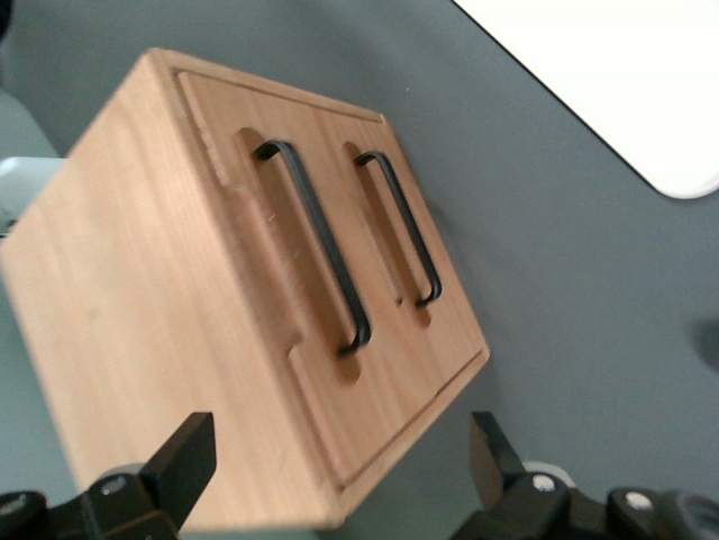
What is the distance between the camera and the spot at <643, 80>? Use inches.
Approximately 16.4 inches.

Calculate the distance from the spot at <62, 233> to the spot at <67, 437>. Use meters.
Close to 0.225 meters.

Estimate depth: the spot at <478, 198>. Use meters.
Roughly 0.526 meters.

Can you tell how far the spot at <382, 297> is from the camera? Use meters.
Looks like 0.403 meters.

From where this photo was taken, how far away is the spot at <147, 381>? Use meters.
0.350 meters, roughly.

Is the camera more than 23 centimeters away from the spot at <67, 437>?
yes

